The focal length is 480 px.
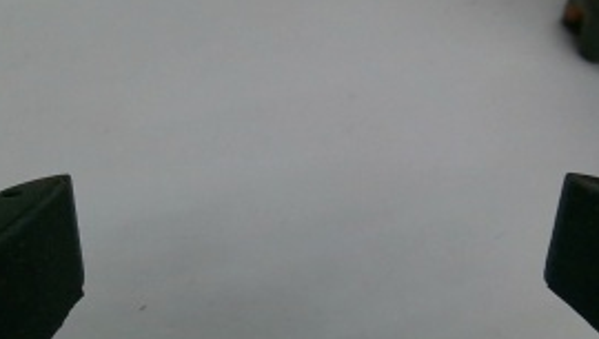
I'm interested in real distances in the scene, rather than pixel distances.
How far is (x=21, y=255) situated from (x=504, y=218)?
0.154 metres

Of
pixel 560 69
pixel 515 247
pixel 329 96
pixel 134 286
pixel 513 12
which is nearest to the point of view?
pixel 134 286

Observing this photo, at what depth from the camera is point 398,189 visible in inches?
6.81

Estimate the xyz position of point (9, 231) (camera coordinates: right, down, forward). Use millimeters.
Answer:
(-43, 9, 69)

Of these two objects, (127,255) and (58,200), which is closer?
(58,200)

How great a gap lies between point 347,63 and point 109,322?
13.7cm

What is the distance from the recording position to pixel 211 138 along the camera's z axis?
17.2 cm

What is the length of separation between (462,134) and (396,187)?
4.2 centimetres

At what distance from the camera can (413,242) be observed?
0.161m

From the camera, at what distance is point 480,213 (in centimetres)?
17.2

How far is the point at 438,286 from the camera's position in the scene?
0.153m

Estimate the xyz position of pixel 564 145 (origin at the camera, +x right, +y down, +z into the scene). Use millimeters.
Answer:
(107, -10, 199)

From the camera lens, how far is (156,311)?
13.4cm

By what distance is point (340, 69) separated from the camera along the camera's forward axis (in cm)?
20.4

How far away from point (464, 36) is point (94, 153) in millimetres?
172

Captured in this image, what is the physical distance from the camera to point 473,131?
0.195 metres

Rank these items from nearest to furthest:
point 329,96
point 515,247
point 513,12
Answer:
1. point 515,247
2. point 329,96
3. point 513,12

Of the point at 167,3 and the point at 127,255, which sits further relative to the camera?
the point at 167,3

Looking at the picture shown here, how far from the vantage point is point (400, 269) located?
155mm

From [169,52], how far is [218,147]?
2.02 inches

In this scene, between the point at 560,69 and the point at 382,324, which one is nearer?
the point at 382,324

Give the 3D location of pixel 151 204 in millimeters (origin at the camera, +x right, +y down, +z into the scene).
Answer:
(-47, 11, 153)
